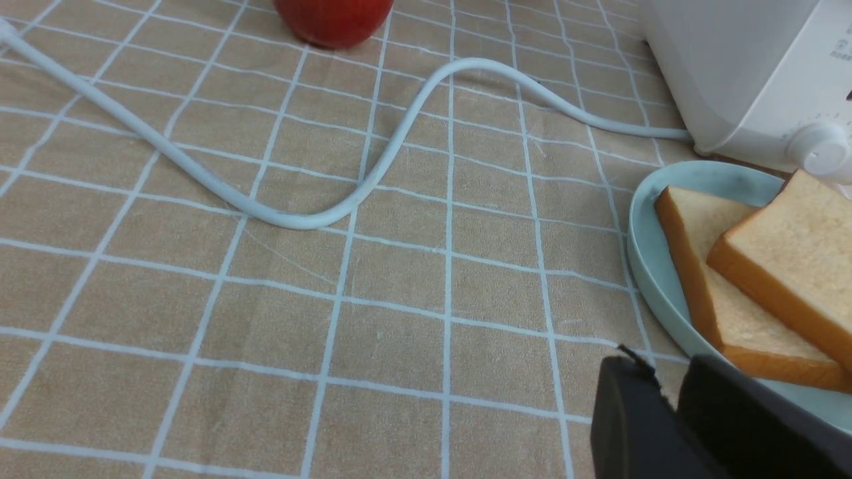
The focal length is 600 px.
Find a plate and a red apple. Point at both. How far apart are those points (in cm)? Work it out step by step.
Plate: pixel (735, 181), depth ~ 37.4 cm
Red apple: pixel (333, 24), depth ~ 35.6 cm
Gap across the image ~ 26.3 cm
Depth gap = 37.4 - 35.6 = 1.8 cm
Total distance = sqrt(gap across the image**2 + depth gap**2) = sqrt(26.3**2 + 1.8**2) = 26.4 cm
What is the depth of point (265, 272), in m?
0.245
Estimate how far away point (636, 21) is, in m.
0.557
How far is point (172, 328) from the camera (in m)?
0.216
